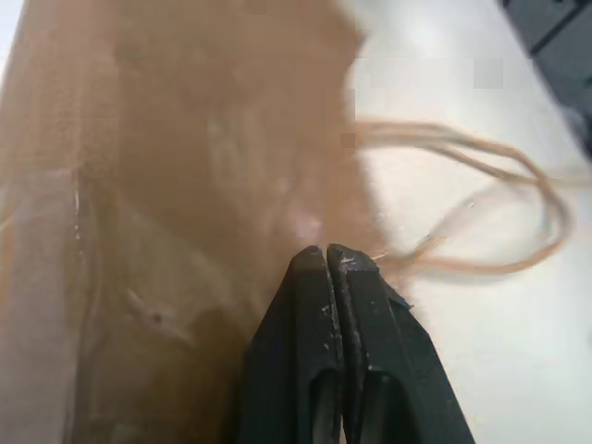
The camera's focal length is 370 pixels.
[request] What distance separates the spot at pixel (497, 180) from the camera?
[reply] About 18.4 cm.
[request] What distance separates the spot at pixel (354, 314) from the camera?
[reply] About 6.4 cm.
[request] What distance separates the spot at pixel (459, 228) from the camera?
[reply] About 16.8 cm.
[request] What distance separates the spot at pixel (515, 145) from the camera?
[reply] About 19.6 cm.
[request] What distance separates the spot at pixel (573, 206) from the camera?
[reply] About 18.1 cm.
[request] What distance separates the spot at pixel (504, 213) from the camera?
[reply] About 17.5 cm.
